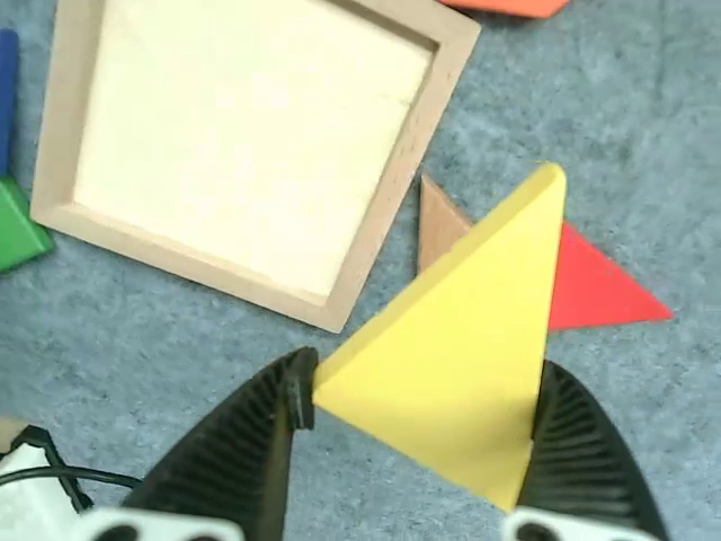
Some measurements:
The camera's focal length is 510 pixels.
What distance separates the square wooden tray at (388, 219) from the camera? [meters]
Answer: Close to 0.181 m.
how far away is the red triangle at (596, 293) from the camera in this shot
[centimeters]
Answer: Close to 19.2 cm.
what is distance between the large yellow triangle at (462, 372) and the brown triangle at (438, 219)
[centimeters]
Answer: It's about 8.4 cm.
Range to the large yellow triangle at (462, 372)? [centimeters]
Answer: Approximately 10.6 cm.
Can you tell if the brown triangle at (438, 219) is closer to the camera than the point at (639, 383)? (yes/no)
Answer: yes
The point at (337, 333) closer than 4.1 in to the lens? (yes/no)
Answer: no
